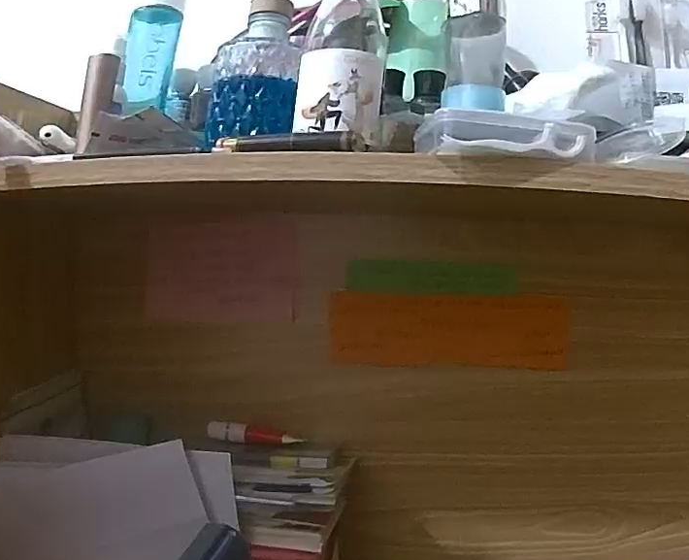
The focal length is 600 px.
Okay, how far behind point (117, 507) does point (531, 37) sit? In millimetres, please. Reply in plain English.

Relative to the camera, point (531, 37) is deeper than point (117, 507) by 113 millimetres.

Point (401, 82) vs point (508, 285), which is nearer the lens? Reply in plain English.

Between point (401, 82) and point (508, 285), the one more in the foreground is point (401, 82).

Give the depth of point (409, 421) relative to the camera. In millimetres, please. Reply in plain English.

The range from the camera to point (409, 421) is 509 millimetres.

How far off is point (9, 510) from whoever took this picture? In millimetres, please. Reply in plain English.

The camera is separated from point (9, 510) by 373 millimetres.

distance from point (531, 37) to point (259, 59)? In millimetres, please. Reply in plain English.

Point (259, 59) lies at a distance from point (531, 37) of about 282 millimetres.

Give me the range from the camera to point (259, 59). In millimetres, please. Reply in plain English.

The z-distance from the camera to point (259, 59) is 350 millimetres.

